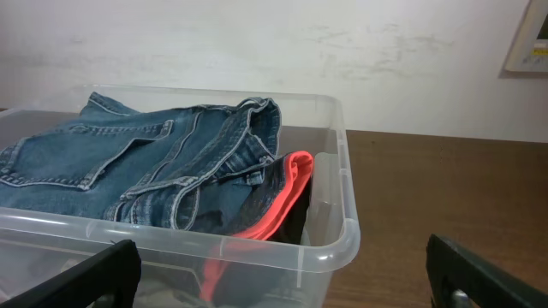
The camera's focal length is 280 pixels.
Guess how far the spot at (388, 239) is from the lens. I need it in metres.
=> 0.332 metres.
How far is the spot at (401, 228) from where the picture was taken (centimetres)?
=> 34.6 centimetres.
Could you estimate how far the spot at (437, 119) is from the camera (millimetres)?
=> 579 millimetres.
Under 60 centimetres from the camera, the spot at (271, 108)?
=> Yes.
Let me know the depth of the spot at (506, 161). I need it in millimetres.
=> 497 millimetres.
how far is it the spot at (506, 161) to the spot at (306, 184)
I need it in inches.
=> 17.7 inches.
